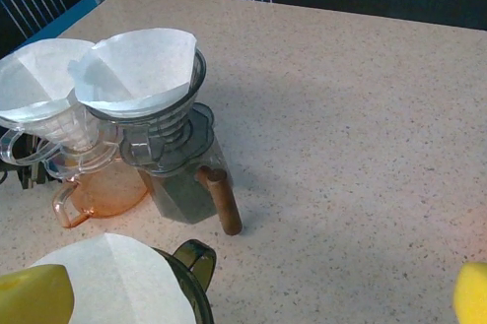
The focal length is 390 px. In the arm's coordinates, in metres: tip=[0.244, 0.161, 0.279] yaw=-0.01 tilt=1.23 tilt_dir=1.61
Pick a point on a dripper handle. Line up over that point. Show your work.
Dripper handle: at (8, 141)
Spot straight below the gripper: below the image
Error right in the image ≈ -0.280 m
Error up in the image ≈ 0.229 m
Image right, in the arm's axes = (cos(yaw), sin(yaw)) = (cos(-0.01), sin(-0.01)) = (1.000, -0.010)
Image up, in the arm's axes = (-sin(yaw), cos(yaw)) = (0.010, 1.000)
Move = error right × image right + error up × image up = -0.280 × (1.000, -0.010) + 0.229 × (0.010, 1.000) = (-0.278, 0.232) m
New position = tip + move = (0.244, 0.161) + (-0.278, 0.232) = (-0.034, 0.393) m
Distance to move = √((-0.278)² + 0.232²) = 0.362 m
Lined up before moving (within 0.02 m)? 0.362 ≥ 0.02, so no
